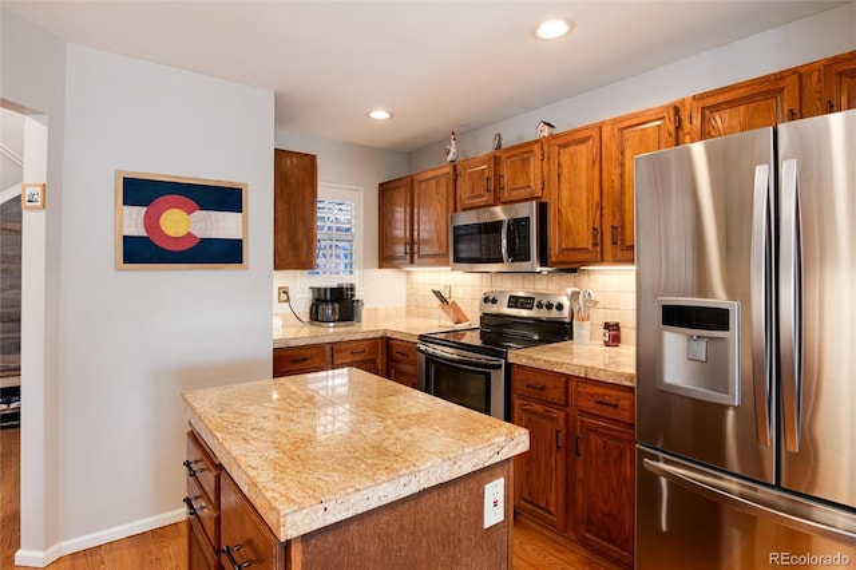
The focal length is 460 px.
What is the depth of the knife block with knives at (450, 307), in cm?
364.1
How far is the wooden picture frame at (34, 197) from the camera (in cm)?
214.5
